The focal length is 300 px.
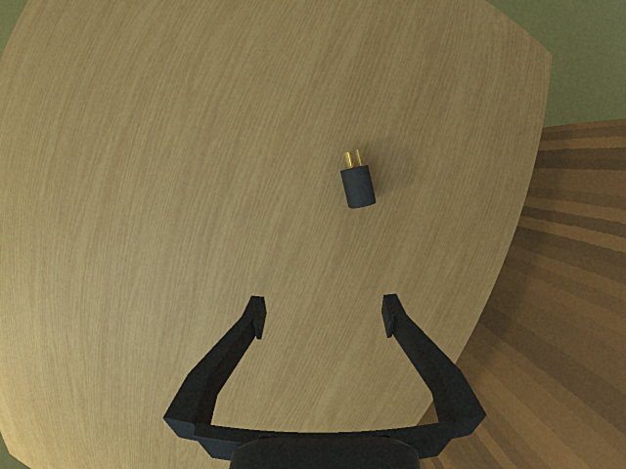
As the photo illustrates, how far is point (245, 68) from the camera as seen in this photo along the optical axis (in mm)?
306

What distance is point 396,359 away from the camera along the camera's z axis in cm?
39.5

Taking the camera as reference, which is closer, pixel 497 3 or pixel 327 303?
pixel 327 303

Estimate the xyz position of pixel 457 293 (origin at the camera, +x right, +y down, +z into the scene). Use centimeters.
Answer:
(20.4, 8.4, 38.8)

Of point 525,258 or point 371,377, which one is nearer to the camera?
point 371,377

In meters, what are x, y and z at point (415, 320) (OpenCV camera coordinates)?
(0.141, 0.119, 0.387)

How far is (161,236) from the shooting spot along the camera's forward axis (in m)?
0.329

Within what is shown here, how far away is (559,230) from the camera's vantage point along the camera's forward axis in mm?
508

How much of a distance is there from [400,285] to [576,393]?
1.385 ft

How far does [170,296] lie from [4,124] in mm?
395

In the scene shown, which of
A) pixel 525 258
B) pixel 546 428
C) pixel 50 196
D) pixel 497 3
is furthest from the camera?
pixel 497 3

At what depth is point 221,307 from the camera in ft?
1.155

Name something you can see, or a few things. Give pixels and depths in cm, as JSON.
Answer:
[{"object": "plug", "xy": [357, 184], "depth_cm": 30.9}]

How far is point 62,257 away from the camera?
31.5cm

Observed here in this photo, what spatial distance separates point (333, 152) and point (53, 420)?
0.712 metres

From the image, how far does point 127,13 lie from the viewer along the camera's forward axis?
0.269 metres

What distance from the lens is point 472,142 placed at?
35.2 cm

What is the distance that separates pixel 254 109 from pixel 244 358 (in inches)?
12.20
